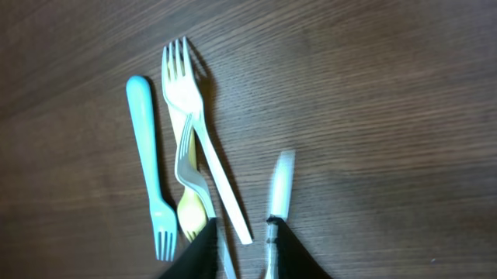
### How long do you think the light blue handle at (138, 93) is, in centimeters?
Approximately 10.2 centimeters.

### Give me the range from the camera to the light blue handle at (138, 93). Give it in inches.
Its depth is about 7.7 inches.

